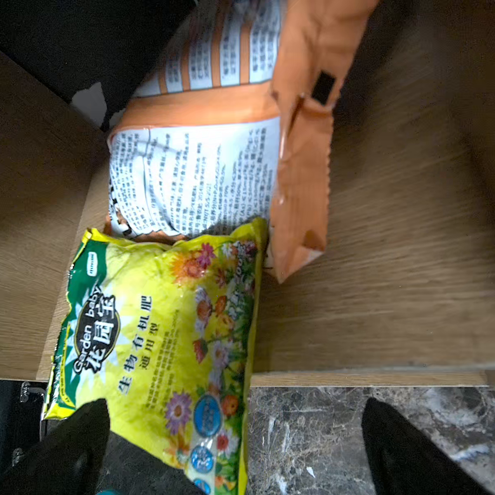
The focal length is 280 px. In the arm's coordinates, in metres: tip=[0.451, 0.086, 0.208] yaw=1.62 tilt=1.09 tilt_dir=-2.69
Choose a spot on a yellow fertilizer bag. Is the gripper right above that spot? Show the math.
Yellow fertilizer bag: at (164, 334)
Where the gripper would land: (266, 414)
Error right in the image ≈ -0.033 m
Error up in the image ≈ 0.028 m
Image right, in the arm's axes = (cos(yaw), sin(yaw)) = (cos(1.62), sin(1.62)) = (-0.049, 0.999)
Image up, in the arm's axes = (-sin(yaw), cos(yaw)) = (-0.999, -0.049)
Move = error right × image right + error up × image up = -0.033 × (-0.049, 0.999) + 0.028 × (-0.999, -0.049) = (-0.026, -0.034) m
Target = tip + move = (0.451, 0.086) + (-0.026, -0.034) = (0.425, 0.052) m
Distance to move = √((-0.026)² + (-0.034)²) = 0.043 m
Lined up (within 0.02 m)? 0.043 ≥ 0.02, so no
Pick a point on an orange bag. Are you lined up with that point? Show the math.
Orange bag: at (225, 150)
Where the gripper would land: (266, 414)
Error right in the image ≈ 0.006 m (as if seen from straight overhead; perspective puts the point's pixel left of the landing spot)
Error up in the image ≈ 0.100 m
Image right, in the arm's axes = (cos(yaw), sin(yaw)) = (cos(1.62), sin(1.62)) = (-0.049, 0.999)
Image up, in the arm's axes = (-sin(yaw), cos(yaw)) = (-0.999, -0.049)
Move = error right × image right + error up × image up = 0.006 × (-0.049, 0.999) + 0.100 × (-0.999, -0.049) = (-0.100, 0.001) m
Target = tip + move = (0.451, 0.086) + (-0.100, 0.001) = (0.351, 0.087) m
Distance to move = √((-0.100)² + 0.001²) = 0.100 m
Lined up (within 0.02 m)? 0.100 ≥ 0.02, so no
